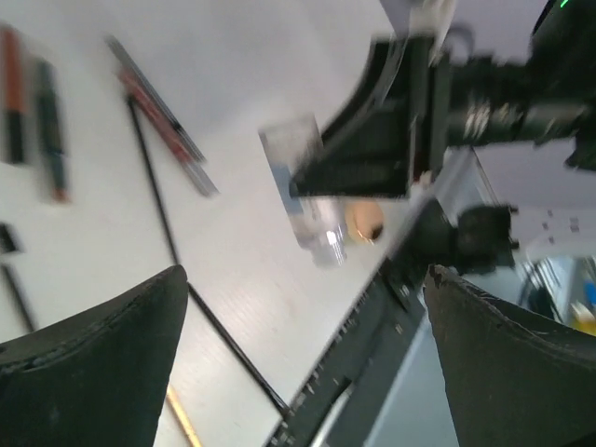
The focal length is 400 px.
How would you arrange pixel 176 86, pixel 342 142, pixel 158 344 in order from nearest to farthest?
pixel 158 344
pixel 342 142
pixel 176 86

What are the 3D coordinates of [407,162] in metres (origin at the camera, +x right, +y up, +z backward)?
(0.070, 0.039, -0.255)

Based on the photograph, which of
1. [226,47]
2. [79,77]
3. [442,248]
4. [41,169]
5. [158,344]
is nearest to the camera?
[158,344]

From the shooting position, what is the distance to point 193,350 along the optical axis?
364 mm

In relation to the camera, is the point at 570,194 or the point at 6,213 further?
the point at 570,194

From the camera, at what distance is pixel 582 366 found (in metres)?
0.06

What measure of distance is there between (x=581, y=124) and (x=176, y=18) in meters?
0.38

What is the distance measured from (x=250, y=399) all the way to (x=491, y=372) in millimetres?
344

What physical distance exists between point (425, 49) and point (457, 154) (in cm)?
57.3

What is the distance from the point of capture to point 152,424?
0.382ft

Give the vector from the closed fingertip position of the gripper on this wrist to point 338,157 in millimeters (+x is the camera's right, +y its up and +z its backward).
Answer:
(24, 62, -117)

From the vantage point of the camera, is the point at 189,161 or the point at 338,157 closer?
the point at 338,157

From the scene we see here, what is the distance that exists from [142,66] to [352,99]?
0.678ft

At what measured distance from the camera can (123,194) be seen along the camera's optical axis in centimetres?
34.7

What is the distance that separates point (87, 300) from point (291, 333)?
20.9cm

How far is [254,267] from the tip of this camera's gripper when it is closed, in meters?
0.28

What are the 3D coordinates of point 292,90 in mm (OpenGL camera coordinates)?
(-6, 166, -500)

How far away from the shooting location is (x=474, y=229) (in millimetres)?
509

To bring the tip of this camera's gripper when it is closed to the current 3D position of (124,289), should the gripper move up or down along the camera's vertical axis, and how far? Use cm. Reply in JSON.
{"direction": "down", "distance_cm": 3.6}

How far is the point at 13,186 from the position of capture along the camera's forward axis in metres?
0.30

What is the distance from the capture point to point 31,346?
7.6 cm

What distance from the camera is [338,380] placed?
0.47 metres

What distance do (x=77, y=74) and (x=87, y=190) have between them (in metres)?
0.10

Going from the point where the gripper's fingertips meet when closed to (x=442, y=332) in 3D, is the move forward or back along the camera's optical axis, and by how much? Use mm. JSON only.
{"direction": "back", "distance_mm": 23}

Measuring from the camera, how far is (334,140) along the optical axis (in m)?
0.27

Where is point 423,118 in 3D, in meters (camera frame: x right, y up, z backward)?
(0.078, 0.065, -0.247)

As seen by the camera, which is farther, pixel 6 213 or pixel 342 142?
pixel 6 213
